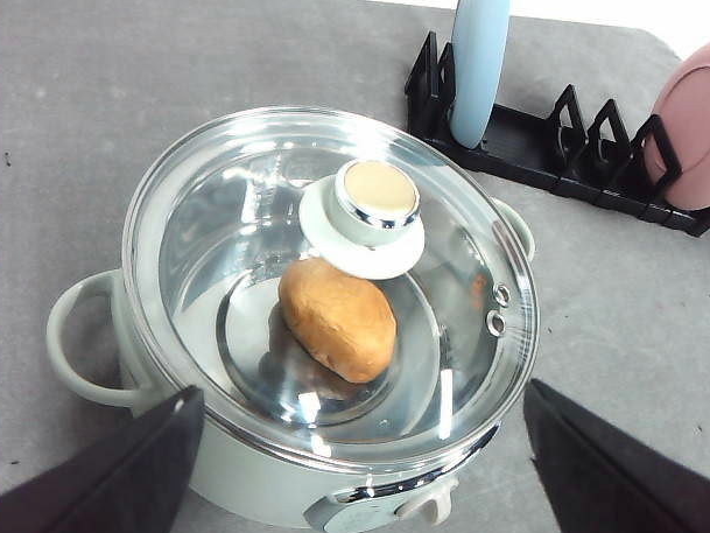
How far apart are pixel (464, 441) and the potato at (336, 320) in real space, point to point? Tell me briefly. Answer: It comes to 4.3 in.
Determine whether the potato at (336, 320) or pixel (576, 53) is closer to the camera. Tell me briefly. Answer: The potato at (336, 320) is closest.
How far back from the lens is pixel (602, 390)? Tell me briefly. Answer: Roughly 19.2 in from the viewpoint.
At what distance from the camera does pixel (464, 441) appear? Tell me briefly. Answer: I'd say 10.5 in.
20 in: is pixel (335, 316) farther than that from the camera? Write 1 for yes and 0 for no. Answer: 0
